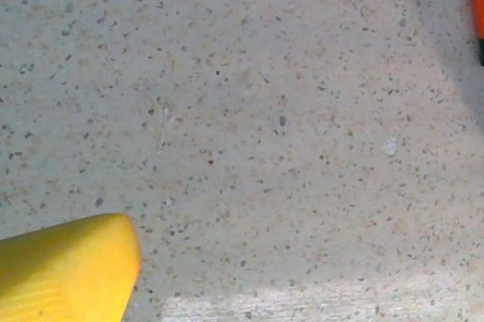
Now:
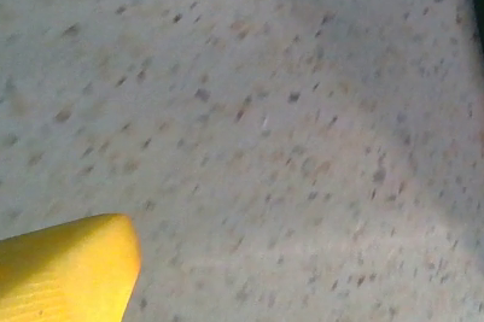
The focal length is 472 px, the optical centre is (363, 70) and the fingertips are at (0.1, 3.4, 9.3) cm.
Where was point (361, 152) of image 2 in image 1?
[393, 6]
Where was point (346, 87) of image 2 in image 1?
out of view
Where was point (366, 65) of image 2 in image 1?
out of view
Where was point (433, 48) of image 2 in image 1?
out of view
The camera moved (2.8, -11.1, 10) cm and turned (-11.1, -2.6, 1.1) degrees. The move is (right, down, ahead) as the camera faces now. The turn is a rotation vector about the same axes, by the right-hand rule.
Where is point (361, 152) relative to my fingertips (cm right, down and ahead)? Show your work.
Match in image 1: (393, 6)
Lens distortion: small
Without the rotation = (393, 6) rotated by (11.1, 2.6, -1.1) degrees = (414, -92)
Disparity in y = -92 − 152 = -244 px
Pixels from centre = -92 − 70 = -162 px
Depth = (focal length × move down − pixels from centre × move ahead) ÷ disparity = (472 × (-11.1) − (-162) × 10) ÷ (-244) = (-5239.2 − (-1620)) ÷ (-244) = -3619.2 ÷ (-244) = 14.8 cm
Right of the camera = (x − centre x) × depth ÷ focal length = (361 − 363) × 14.8 ÷ 472 = -0.1 cm
Down from the camera = (y − centre y) × depth ÷ focal length = (152 − 70) × 14.8 ÷ 472 = 2.6 cm
From the fingertips = (right, down, depth) − fingertips = (-0.1, 2.6, 14.8) − (0.1, 3.4, 9.3) = (-0.2, -0.8, 5.5) cm
Between the fingers? no
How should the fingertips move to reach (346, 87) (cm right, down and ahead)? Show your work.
Match in image 1: out of view, so can't triangulate
Estimated depth ≈ 14.2 cm
Right of the camera = (x − centre x) × depth ÷ focal length = (346 − 363) × 14.2 ÷ 472 = -0.5 cm
Down from the camera = (y − centre y) × depth ÷ focal length = (87 − 70) × 14.2 ÷ 472 = 0.5 cm
From the fingertips = (right, down, depth) − fingertips = (-0.5, 0.5, 14.2) − (0.1, 3.4, 9.3) = (-0.6, -2.9, 4.9) cm
Between the fingers? no
